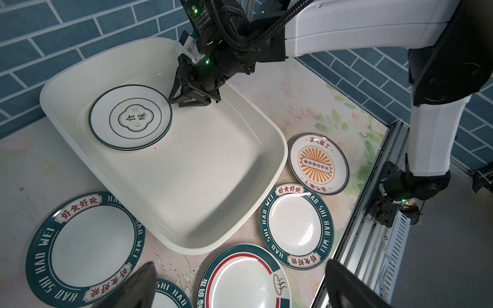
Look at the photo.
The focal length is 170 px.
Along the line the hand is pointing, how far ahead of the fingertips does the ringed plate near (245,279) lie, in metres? Approx. 0.157 metres.
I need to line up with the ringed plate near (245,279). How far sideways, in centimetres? Close to 1.4 centimetres right.
